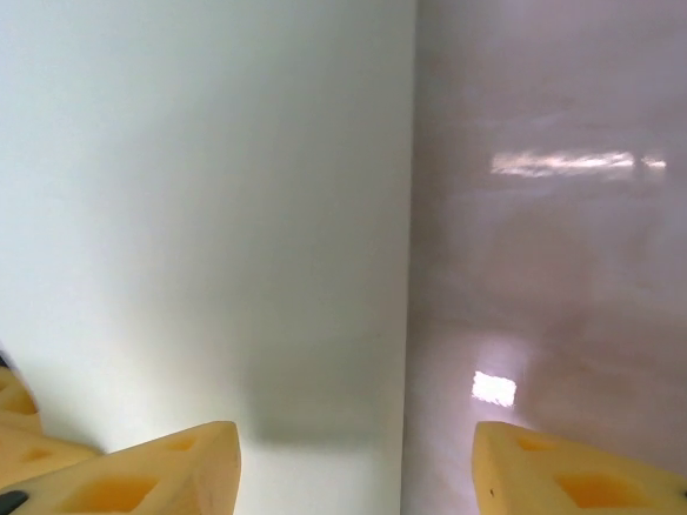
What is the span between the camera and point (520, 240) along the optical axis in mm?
90

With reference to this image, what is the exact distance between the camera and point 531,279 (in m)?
0.090

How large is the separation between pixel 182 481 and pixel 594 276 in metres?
0.077

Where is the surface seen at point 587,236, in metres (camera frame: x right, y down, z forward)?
(0.044, -0.004, 0.082)

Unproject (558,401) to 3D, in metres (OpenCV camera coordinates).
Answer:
(0.044, 0.029, 0.092)

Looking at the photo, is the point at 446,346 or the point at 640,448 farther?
the point at 446,346

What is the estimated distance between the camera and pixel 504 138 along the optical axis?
8.8cm

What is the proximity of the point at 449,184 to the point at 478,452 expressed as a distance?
54 millimetres

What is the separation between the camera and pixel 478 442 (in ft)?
0.287

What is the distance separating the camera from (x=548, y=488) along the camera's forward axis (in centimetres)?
6.3

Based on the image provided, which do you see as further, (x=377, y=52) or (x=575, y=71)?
(x=377, y=52)

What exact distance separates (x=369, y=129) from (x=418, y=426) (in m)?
0.073

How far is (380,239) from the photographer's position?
110 mm

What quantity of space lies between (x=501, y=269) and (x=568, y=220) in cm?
1.6

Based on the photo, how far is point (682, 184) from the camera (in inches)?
2.84

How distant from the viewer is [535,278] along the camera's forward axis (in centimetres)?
9.0

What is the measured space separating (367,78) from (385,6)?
0.014 m

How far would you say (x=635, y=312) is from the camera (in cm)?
8.0

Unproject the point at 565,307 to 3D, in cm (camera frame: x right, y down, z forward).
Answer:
(4.3, 1.0, 8.7)

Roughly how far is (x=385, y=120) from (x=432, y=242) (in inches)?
1.13

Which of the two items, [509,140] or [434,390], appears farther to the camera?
[434,390]
